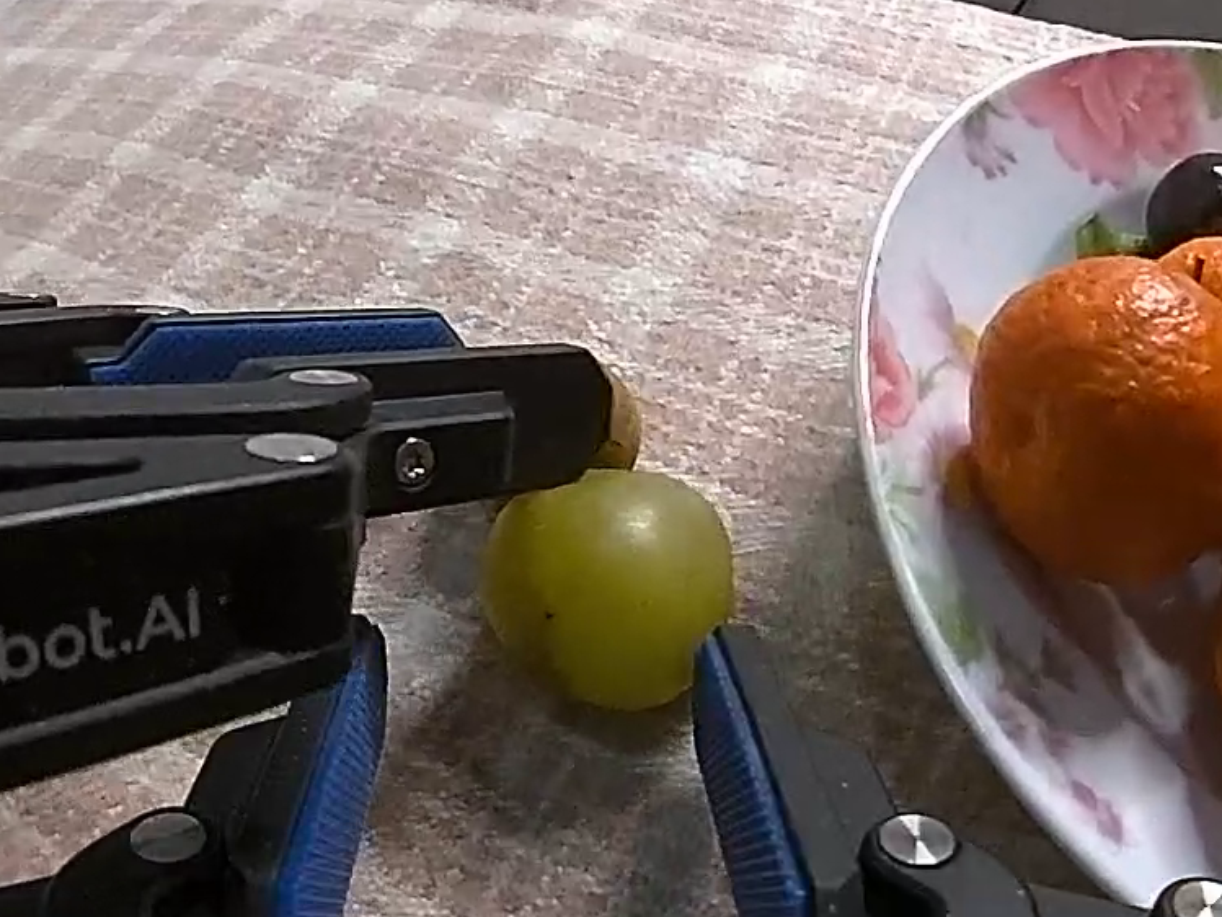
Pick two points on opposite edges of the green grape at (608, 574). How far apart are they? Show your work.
Real size ≈ 3.0 cm
Edges: (551, 676), (665, 477)
Size in pixels = sqrt((665 - 551)^2 + (676 - 477)^2) = 229 px
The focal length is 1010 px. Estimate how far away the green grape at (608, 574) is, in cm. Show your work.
Depth = focal length * real size / size in pixels = 1010 * 3.0 / 229 = 13.2 cm
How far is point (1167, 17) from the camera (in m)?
0.44
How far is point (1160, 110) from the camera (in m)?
0.16
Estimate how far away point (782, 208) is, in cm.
19.5
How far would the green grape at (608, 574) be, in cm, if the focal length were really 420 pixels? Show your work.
Depth = focal length * real size / size in pixels = 420 * 3.0 / 229 = 5.5 cm
